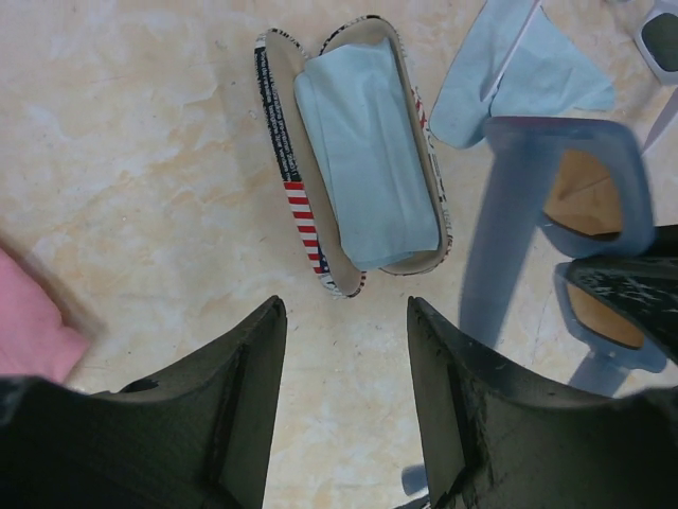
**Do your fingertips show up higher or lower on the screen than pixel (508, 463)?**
Higher

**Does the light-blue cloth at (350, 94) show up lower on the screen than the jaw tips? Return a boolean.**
False

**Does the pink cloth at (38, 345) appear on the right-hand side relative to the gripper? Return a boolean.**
False

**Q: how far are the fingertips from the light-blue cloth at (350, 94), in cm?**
15.8

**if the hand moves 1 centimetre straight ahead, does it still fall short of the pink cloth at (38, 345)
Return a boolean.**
True

